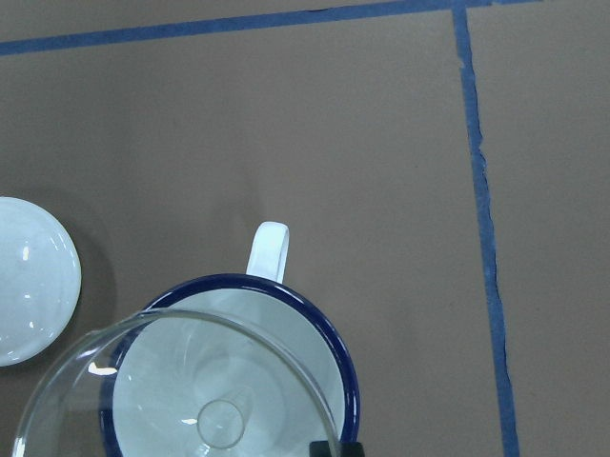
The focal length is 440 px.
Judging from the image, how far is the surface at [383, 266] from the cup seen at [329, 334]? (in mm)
103 mm

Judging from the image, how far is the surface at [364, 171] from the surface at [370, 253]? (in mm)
54 mm

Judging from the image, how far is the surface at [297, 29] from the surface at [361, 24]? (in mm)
44 mm

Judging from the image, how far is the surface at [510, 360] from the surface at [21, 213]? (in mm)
327 mm

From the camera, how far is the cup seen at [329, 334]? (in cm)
19 cm

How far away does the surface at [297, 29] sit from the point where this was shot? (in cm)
30 cm

